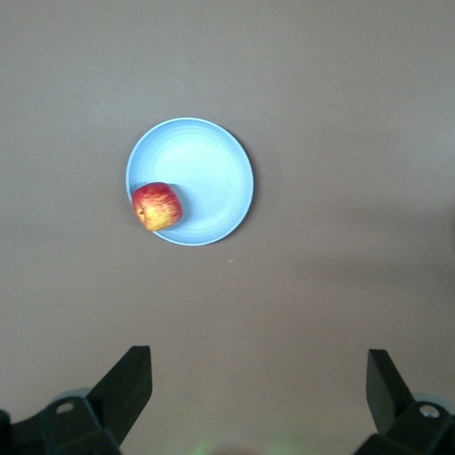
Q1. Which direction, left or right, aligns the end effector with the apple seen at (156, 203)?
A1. left

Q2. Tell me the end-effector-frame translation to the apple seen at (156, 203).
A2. 17.5 centimetres left, 7.0 centimetres up and 38.3 centimetres forward

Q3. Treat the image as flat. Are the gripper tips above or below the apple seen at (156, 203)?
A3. below

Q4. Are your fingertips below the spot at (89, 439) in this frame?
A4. no

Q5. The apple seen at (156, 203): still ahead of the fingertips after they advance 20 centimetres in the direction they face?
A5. yes

